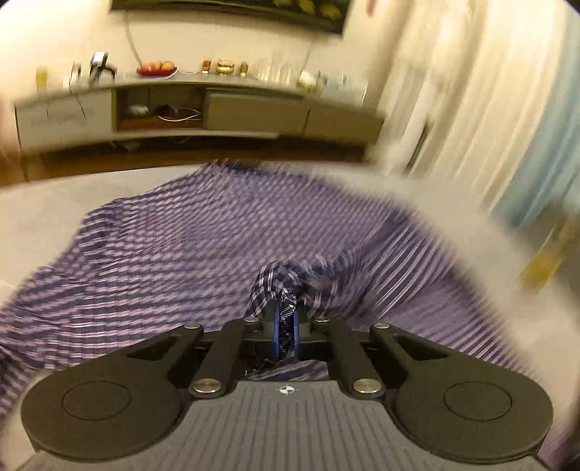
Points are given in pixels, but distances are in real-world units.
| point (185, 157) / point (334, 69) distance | 124.1 centimetres |
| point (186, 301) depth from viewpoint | 21.2 centimetres |
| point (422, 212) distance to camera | 44.2 centimetres |
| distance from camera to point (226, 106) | 128.2 centimetres |
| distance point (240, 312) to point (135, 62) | 170.3 centimetres |
